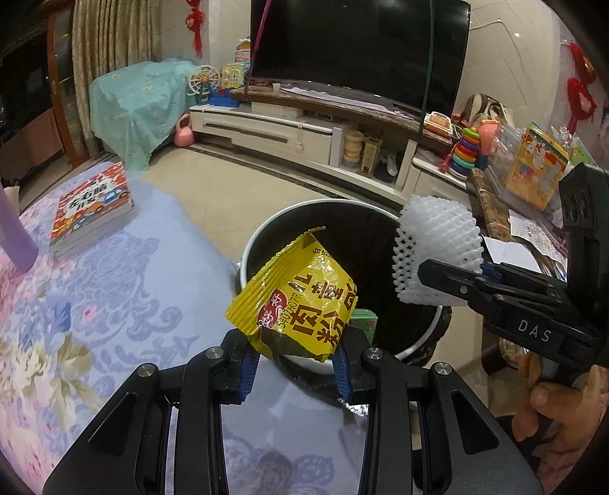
Distance from camera to the floral-covered table at pixel (95, 304): does it exceed 8 centimetres? True or false? If it isn't there, say skip. -> True
Report the depth value at the crumpled yellow snack wrapper. I need it in cm. Reply in plain English. If it isn't there, say skip. -> I'd estimate 8.4 centimetres.
Give the pixel coordinates of the round trash bin. If it isn't there, say skip. -> (267, 228)
Locate the TV cabinet and estimate the distance from the camera (cm). If it isn't there, say skip. -> (284, 129), 114.3 centimetres
